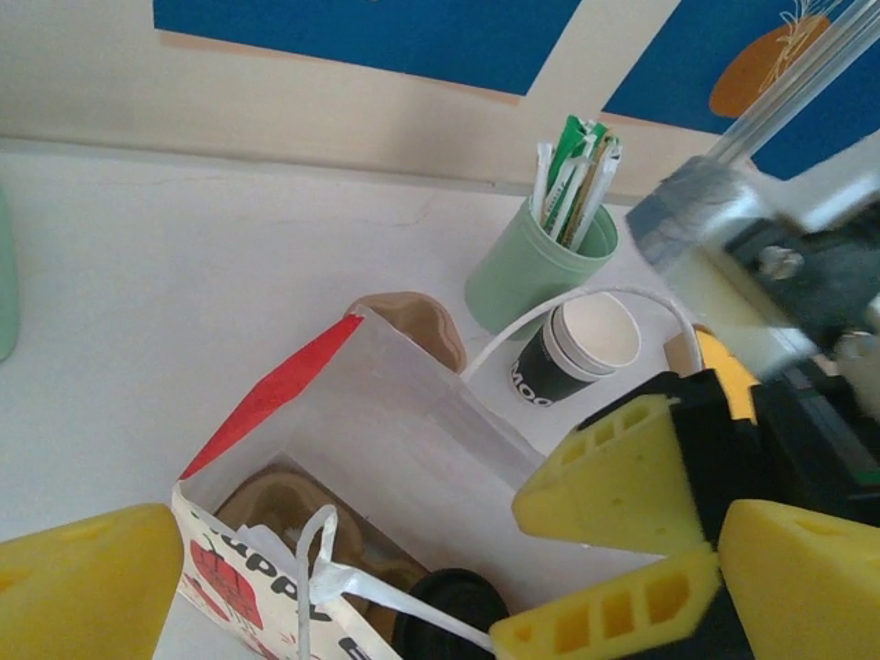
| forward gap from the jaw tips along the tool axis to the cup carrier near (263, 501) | 238 mm |
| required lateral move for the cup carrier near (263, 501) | left |
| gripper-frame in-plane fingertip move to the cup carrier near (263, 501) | left: 136 mm and down: 219 mm |
